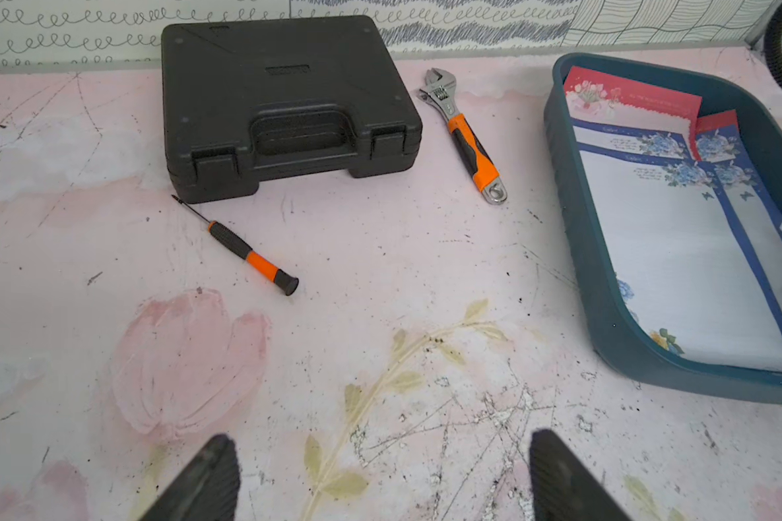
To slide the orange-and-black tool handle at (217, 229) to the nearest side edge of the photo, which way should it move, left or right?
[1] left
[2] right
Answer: [1]
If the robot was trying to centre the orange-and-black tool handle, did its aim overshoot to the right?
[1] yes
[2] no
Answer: [1]
